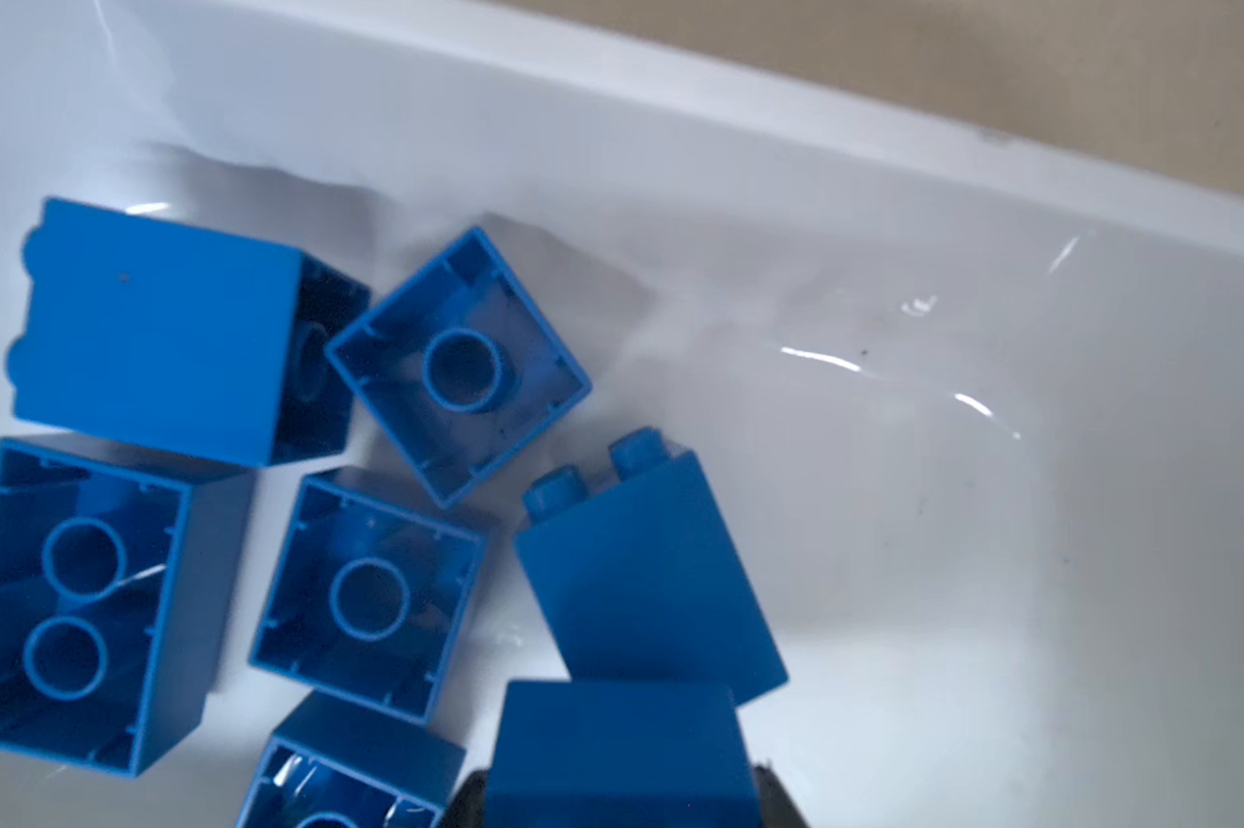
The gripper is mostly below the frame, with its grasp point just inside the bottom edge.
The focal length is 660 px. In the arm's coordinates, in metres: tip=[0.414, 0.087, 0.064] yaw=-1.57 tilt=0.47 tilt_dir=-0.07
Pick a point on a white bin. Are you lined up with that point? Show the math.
White bin: at (805, 286)
Going straight down, the gripper lands at: (625, 820)
Gap right in the image ≈ 0.032 m
Gap up in the image ≈ 0.078 m
Image right, in the arm's axes = (cos(yaw), sin(yaw)) = (cos(-1.57), sin(-1.57)) = (0.001, -1.000)
Image up, in the arm's axes = (-sin(yaw), cos(yaw)) = (1.000, 0.001)
Move = gap right × image right + gap up × image up = 0.032 × (0.001, -1.000) + 0.078 × (1.000, 0.001) = (0.078, -0.032) m
New position = tip + move = (0.414, 0.087) + (0.078, -0.032) = (0.492, 0.055) m
Length of the move = √(0.078² + (-0.032)²) = 0.084 m
Lined up (within 0.02 m)? 0.084 ≥ 0.02, so no
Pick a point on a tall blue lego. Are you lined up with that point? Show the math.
Tall blue lego: at (112, 524)
Going straight down, the gripper lands at: (625, 820)
Gap right in the image ≈ -0.087 m
Gap up in the image ≈ 0.037 m
Image right, in the arm's axes = (cos(yaw), sin(yaw)) = (cos(-1.57), sin(-1.57)) = (0.001, -1.000)
Image up, in the arm's axes = (-sin(yaw), cos(yaw)) = (1.000, 0.001)
Move = gap right × image right + gap up × image up = -0.087 × (0.001, -1.000) + 0.037 × (1.000, 0.001) = (0.037, 0.087) m
New position = tip + move = (0.414, 0.087) + (0.037, 0.087) = (0.451, 0.174) m
Length of the move = √(0.037² + 0.087²) = 0.095 m
Lined up (within 0.02 m)? 0.095 ≥ 0.02, so no
